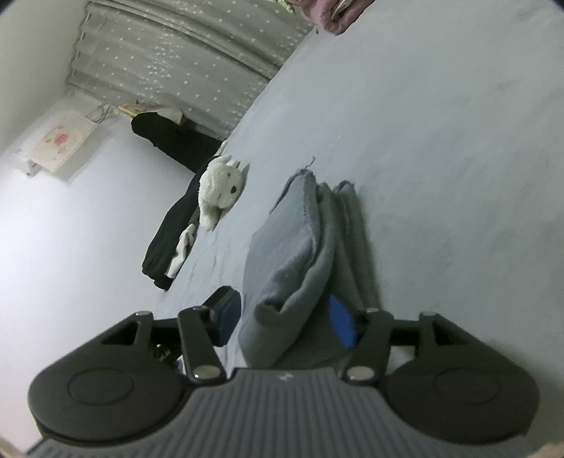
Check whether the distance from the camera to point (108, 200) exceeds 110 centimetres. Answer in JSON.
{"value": true}
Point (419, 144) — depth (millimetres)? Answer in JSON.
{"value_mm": 206}
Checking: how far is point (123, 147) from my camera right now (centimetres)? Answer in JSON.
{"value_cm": 205.3}
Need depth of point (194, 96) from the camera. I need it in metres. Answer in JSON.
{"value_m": 2.098}
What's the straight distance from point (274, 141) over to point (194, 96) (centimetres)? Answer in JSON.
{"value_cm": 197.3}
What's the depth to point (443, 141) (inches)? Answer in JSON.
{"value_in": 7.1}
